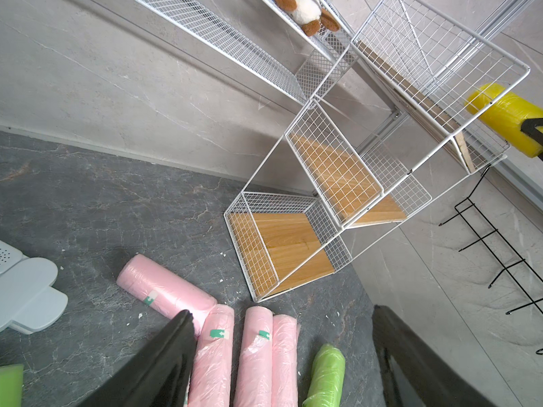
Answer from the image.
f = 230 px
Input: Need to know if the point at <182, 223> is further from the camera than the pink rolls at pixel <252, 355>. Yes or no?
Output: yes
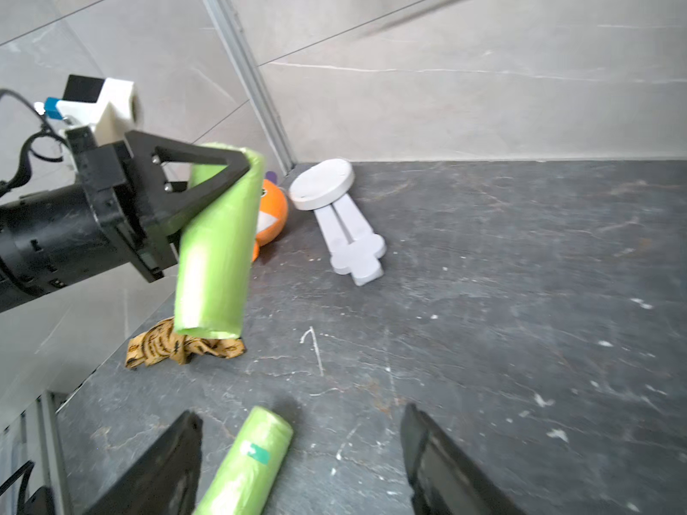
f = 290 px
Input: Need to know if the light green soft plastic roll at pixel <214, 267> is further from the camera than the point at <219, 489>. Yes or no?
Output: no
